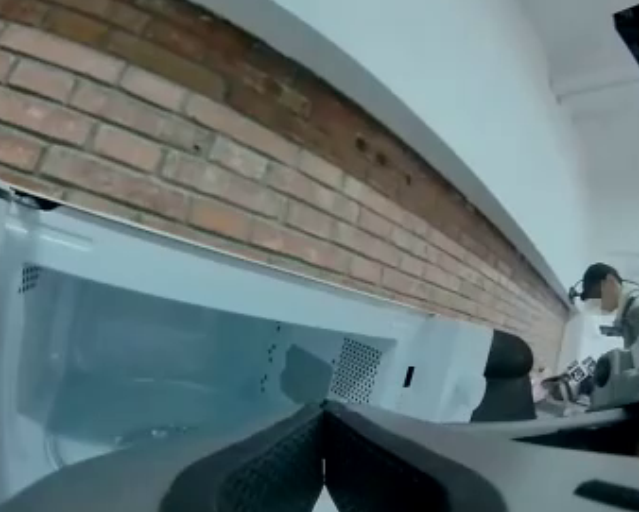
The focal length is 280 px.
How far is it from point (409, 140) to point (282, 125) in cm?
35.4

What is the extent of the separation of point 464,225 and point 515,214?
0.697ft

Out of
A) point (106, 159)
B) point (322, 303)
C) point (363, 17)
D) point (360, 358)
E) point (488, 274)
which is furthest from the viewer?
point (488, 274)

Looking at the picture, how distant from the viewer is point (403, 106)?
58.3cm

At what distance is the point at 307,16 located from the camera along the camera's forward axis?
1.335 feet

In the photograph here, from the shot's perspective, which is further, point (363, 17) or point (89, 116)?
point (363, 17)

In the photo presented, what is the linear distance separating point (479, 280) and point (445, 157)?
0.597 meters

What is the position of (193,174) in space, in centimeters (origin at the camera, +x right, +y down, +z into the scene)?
(-21.6, -14.1, 45.7)

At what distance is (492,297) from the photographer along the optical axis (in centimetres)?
118.7

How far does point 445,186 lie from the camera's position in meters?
0.908

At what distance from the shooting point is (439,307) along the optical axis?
913 mm

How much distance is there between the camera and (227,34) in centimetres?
46.5

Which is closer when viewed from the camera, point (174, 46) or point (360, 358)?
point (360, 358)

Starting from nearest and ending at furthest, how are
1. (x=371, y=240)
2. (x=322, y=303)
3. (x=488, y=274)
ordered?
(x=322, y=303)
(x=371, y=240)
(x=488, y=274)

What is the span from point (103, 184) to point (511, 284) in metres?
1.670

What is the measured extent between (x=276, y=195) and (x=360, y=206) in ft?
0.732

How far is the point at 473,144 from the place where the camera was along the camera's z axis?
738 millimetres

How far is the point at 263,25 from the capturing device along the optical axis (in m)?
0.434

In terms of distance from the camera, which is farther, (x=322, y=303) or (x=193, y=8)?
(x=193, y=8)

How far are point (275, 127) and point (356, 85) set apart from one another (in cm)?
19.9

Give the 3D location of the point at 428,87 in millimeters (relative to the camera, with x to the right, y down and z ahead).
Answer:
(258, -399, 599)

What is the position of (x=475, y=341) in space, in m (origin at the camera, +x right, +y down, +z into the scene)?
(0.172, 0.093, 0.286)

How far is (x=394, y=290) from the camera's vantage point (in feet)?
2.519
